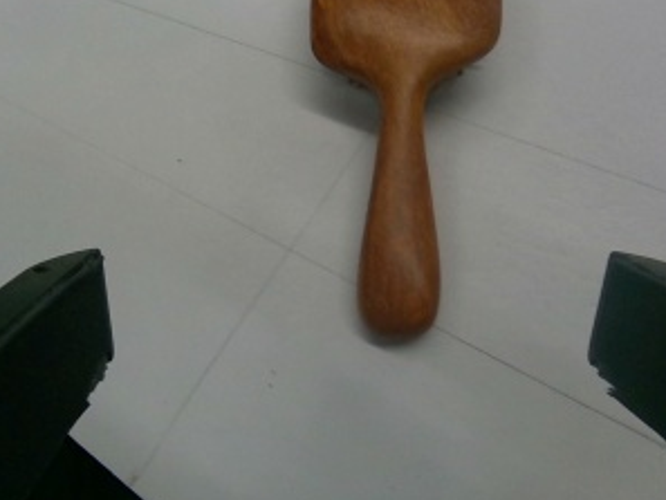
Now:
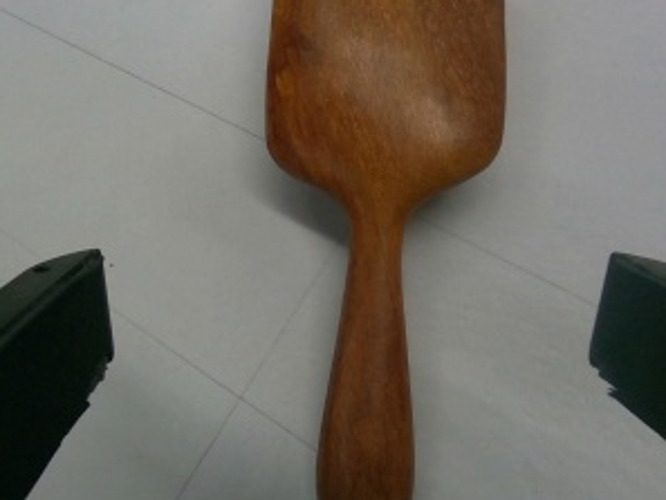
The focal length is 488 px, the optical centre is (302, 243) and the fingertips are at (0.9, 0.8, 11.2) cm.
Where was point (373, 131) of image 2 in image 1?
[397, 24]
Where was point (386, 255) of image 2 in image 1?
[410, 114]
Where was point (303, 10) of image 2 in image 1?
out of view
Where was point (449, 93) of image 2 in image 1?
out of view
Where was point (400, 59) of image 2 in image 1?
out of view
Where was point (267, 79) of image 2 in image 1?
[312, 1]
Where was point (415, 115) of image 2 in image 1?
[429, 11]
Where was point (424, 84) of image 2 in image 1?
out of view
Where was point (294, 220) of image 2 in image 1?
[332, 119]
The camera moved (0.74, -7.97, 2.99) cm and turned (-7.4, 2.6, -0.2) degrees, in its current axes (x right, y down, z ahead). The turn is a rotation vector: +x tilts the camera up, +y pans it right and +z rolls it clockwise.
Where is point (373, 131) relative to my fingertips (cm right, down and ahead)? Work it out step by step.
Match in image 1: (397, 24)
Lens distortion: small
With the camera's turn undone = (397, 24) rotated by (7.4, -2.6, 0.2) degrees = (381, -54)
Parallax in y = -54 - 131 = -185 px
Pixels from centre = -54 - 243 = -297 px
Depth = (focal length × move down - pixels from centre × move ahead) / parallax = (488 × (-7.97) - (-297) × 2.99) / (-185) = (-3889.36 - (-888.03)) / (-185) = -3001.33 / (-185) = 16.2 cm
Right of the camera = (x - centre x) × depth / focal length = (373 - 302) × 16.2 / 488 = 2.4 cm
Down from the camera = (y - centre y) × depth / focal length = (131 - 243) × 16.2 / 488 = -3.7 cm
Offset = (right, down, depth) - fingertips = (2.4, -3.7, 16.2) - (0.9, 0.8, 11.2) = (1.5, -4.5, 5.0) cm
Between the fingers? no
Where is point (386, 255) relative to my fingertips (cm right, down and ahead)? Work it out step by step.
Match in image 1: (410, 114)
Lens distortion: small
With the camera's turn undone = (410, 114) rotated by (7.4, -2.6, 0.2) degrees = (392, 46)
Parallax in y = 46 - 255 = -209 px
Pixels from centre = 46 - 243 = -197 px
Depth = (focal length × move down - pixels from centre × move ahead) / parallax = (488 × (-7.97) - (-197) × 2.99) / (-209) = (-3889.36 - (-589.03)) / (-209) = -3300.33 / (-209) = 15.8 cm
Right of the camera = (x - centre x) × depth / focal length = (386 - 302) × 15.8 / 488 = 2.7 cm
Down from the camera = (y - centre y) × depth / focal length = (255 - 243) × 15.8 / 488 = 0.4 cm
Offset = (right, down, depth) - fingertips = (2.7, 0.4, 15.8) - (0.9, 0.8, 11.2) = (1.8, -0.4, 4.6) cm
Between the fingers? no
